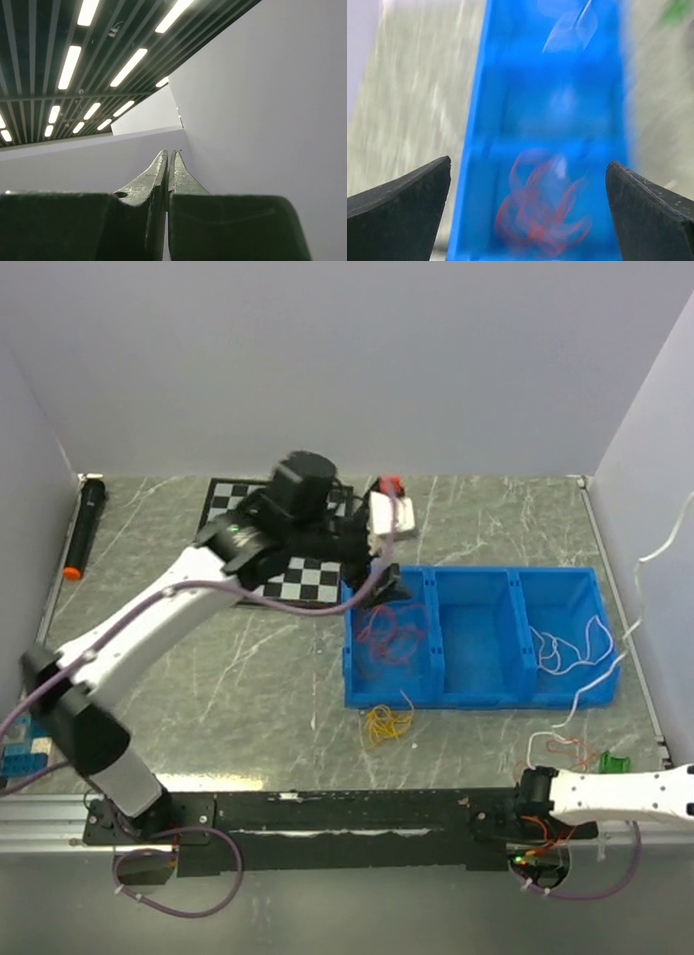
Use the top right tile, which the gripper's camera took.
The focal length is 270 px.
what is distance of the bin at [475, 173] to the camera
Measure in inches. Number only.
15.2
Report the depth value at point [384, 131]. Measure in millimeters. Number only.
560
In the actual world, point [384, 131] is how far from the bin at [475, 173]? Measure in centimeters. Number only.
27.8
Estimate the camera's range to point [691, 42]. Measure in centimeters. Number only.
45.8
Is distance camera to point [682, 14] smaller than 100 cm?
yes
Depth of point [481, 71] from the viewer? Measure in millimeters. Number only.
412
